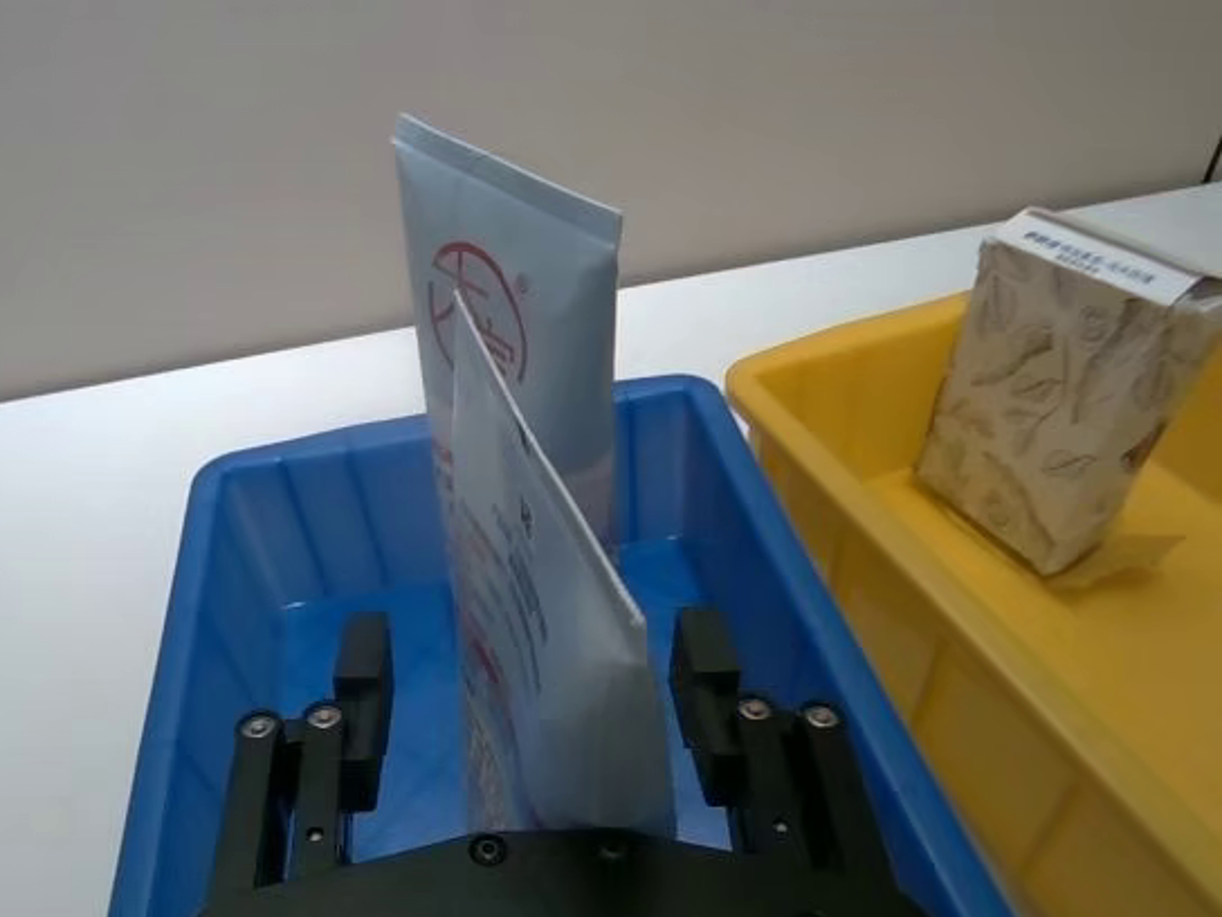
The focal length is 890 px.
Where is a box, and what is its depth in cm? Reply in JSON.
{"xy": [1083, 342], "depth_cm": 26.5}
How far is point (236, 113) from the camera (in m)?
0.389
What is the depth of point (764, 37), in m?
0.425
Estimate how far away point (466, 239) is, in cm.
20.2
